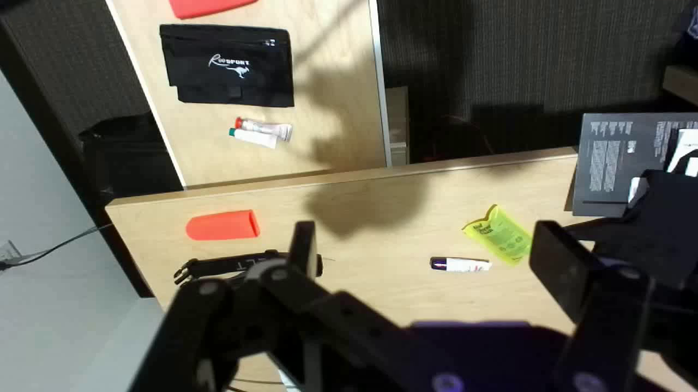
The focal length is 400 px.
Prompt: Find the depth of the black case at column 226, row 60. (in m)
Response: 0.530 m.

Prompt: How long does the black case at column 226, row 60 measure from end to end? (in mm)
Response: 170 mm.

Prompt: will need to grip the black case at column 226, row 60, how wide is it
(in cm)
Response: 10.4 cm.

